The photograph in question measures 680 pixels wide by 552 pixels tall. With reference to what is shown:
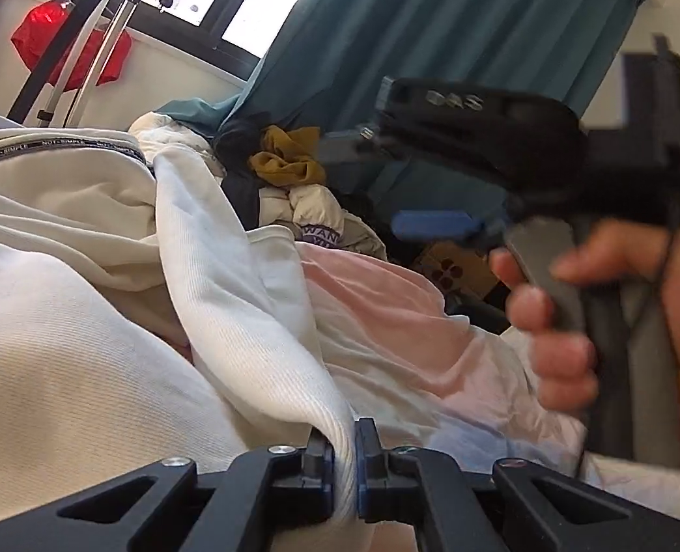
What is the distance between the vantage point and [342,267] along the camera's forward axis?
0.717 meters

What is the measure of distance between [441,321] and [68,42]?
856mm

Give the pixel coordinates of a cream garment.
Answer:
[14, 314]

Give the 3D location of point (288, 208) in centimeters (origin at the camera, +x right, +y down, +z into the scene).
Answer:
(-14.1, -18.5, 132.3)

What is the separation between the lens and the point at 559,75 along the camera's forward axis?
2.049 meters

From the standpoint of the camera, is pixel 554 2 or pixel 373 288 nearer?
pixel 373 288

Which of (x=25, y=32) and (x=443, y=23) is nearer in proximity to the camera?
(x=25, y=32)

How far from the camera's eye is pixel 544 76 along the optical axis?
2.028m

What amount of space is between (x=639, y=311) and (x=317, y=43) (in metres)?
1.616

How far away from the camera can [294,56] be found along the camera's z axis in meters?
1.520

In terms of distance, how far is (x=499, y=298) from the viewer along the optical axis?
76.47 inches

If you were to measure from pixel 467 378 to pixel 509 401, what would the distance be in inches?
2.93

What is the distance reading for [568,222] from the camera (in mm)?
192

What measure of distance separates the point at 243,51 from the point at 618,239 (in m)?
1.789

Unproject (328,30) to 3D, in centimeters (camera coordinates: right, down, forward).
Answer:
(-4.1, -85.6, 154.5)

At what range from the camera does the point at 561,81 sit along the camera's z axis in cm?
206.5

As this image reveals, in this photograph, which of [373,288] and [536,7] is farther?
[536,7]

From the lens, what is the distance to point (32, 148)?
0.358 metres
